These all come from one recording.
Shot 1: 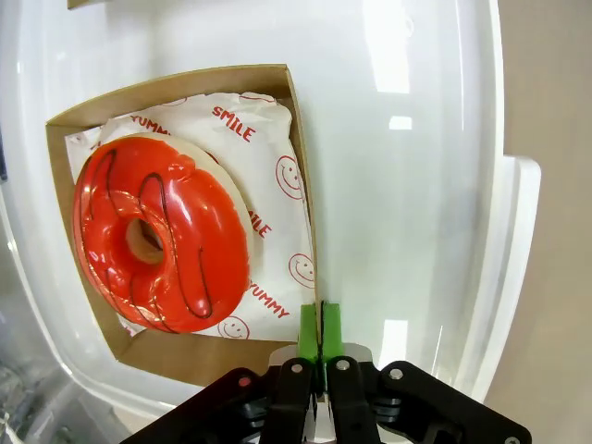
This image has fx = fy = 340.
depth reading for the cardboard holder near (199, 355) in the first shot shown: 169 mm.
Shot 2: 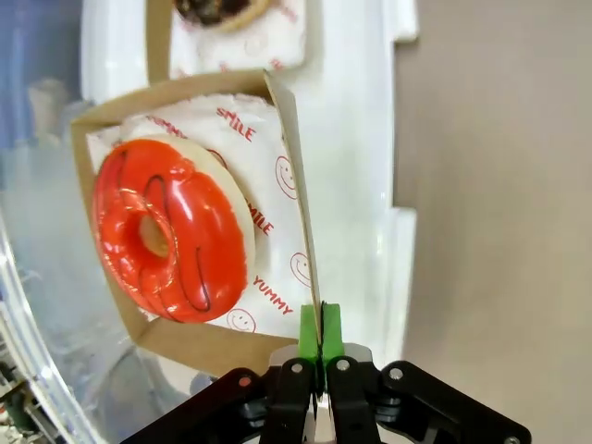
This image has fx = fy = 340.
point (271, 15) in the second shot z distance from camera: 200 mm.
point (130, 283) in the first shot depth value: 131 mm.
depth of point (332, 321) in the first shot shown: 128 mm.
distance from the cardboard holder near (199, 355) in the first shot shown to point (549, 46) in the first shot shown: 230 mm.
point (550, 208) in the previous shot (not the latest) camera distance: 122 mm.
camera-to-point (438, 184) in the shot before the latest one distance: 126 mm.
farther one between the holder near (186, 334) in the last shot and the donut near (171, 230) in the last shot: The holder.
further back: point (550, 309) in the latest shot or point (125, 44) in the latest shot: Point (125, 44) in the latest shot.
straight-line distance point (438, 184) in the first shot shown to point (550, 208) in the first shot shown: 60 mm.
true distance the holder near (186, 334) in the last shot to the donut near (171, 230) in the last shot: 85 mm.
